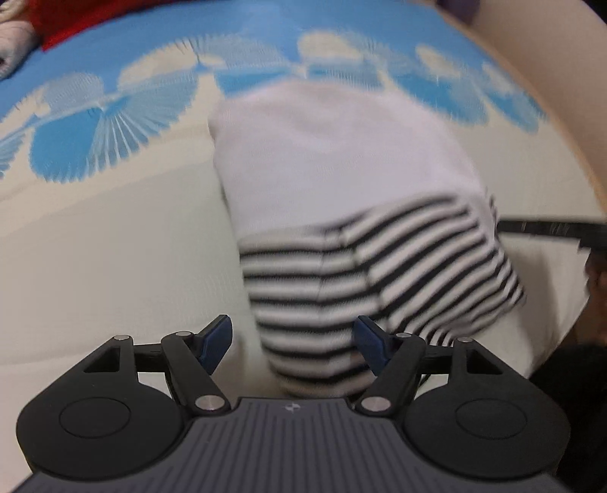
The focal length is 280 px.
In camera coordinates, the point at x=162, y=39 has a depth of 39 centimeters.
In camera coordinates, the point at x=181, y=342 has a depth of 9 centimeters.
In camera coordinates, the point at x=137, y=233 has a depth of 23 centimeters.
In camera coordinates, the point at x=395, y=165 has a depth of 21 centimeters.
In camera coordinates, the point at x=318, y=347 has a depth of 16 centimeters.
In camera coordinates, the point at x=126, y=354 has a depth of 8 centimeters.
